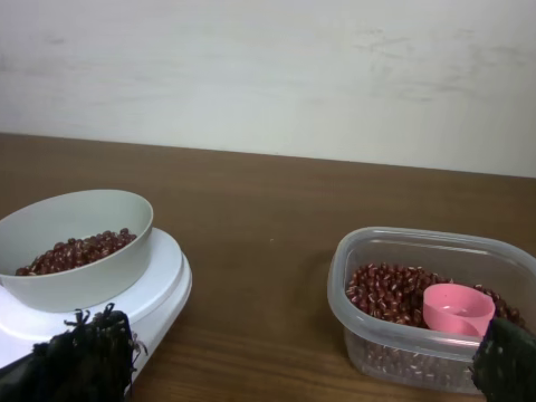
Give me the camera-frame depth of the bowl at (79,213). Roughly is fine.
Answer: 0.33 metres
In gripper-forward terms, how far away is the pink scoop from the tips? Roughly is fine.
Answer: 0.10 metres
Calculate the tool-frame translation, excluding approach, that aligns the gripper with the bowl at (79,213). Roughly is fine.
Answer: Left 0.21 metres, then down 0.08 metres
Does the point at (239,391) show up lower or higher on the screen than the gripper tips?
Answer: Lower
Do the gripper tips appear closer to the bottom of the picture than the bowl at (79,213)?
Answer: Yes
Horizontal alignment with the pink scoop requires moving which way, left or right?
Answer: Right
